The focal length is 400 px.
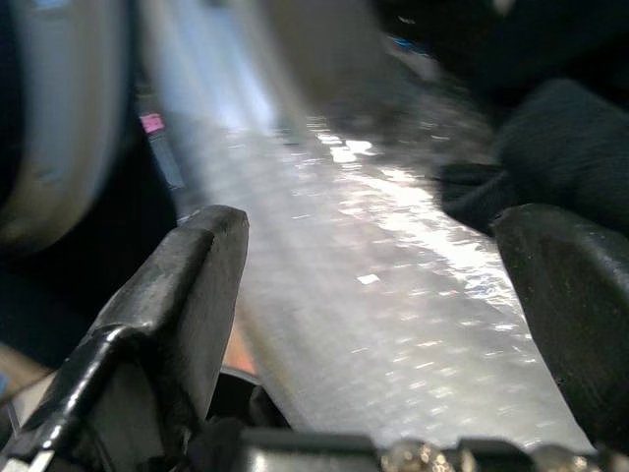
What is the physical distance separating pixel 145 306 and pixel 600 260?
0.072m

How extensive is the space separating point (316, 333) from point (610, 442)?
136mm

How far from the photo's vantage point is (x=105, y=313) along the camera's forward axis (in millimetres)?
59

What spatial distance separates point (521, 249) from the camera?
0.089 meters

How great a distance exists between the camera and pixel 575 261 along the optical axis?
0.231ft

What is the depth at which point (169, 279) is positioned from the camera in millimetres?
62

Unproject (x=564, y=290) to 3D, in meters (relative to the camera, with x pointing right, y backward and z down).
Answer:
(0.047, -0.074, 0.011)

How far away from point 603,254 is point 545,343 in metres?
0.026

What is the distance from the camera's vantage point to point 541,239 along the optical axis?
81mm

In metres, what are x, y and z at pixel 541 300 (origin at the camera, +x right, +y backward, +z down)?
(0.047, -0.083, 0.014)

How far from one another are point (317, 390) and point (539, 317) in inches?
5.32

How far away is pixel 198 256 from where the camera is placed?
0.224ft

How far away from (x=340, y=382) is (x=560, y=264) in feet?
0.442

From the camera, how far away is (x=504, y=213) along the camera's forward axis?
98 mm

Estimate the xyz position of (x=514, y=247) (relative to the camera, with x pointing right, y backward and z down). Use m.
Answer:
(0.046, -0.092, 0.004)

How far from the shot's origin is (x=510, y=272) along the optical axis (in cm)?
9.5

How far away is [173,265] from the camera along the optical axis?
6.5cm

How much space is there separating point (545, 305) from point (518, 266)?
12mm
